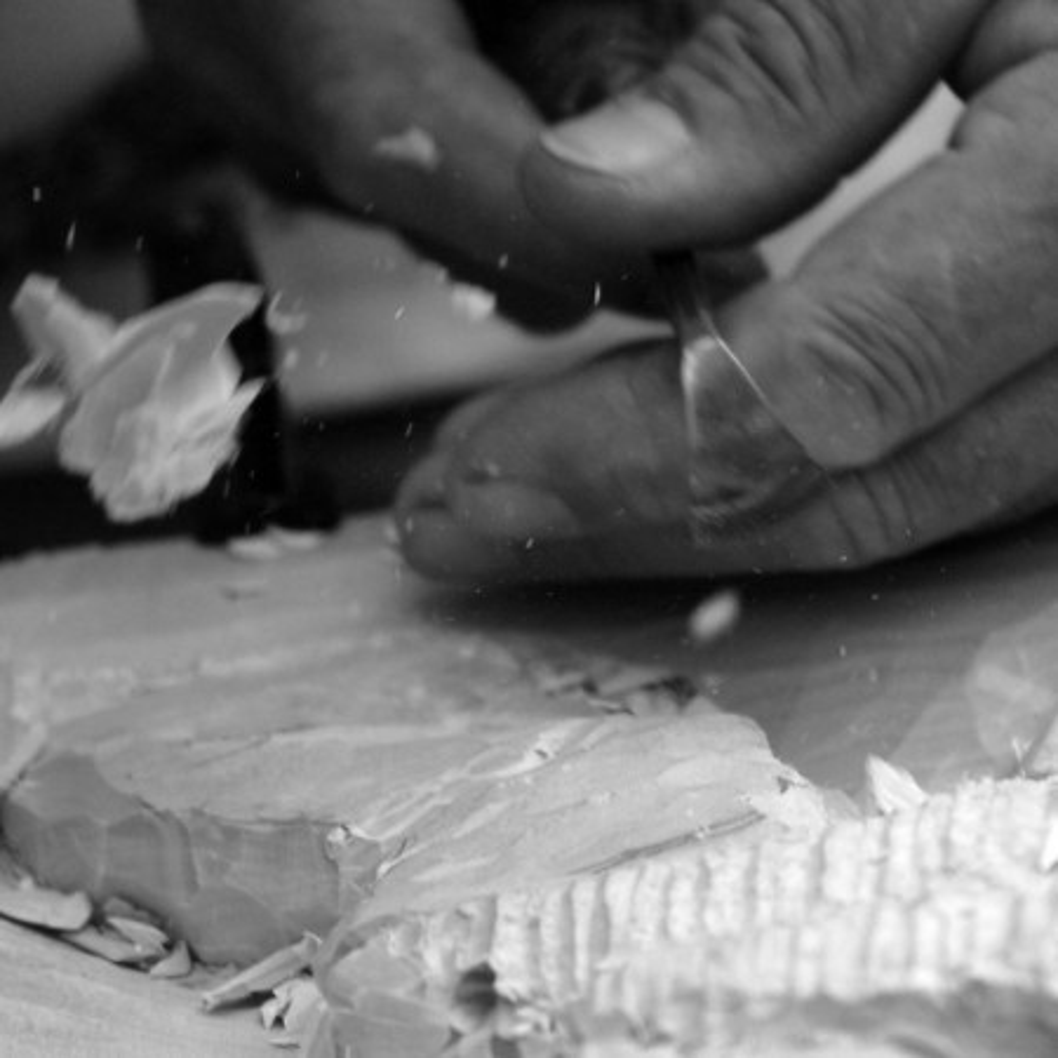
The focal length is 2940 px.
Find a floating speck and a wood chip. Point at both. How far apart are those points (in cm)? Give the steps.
Floating speck: pixel (410, 149), depth ≈ 38.1 cm
Wood chip: pixel (264, 974), depth ≈ 29.1 cm
Gap across the image ≈ 9.4 cm
Depth gap = 38.1 - 29.1 = 9.0 cm
Total distance = √(gap across the image² + depth gap²) = √(9.4² + 9.0²) = 13.0 cm
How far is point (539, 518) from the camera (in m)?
0.359
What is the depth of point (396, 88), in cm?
38.3
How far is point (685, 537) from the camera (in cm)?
35.5
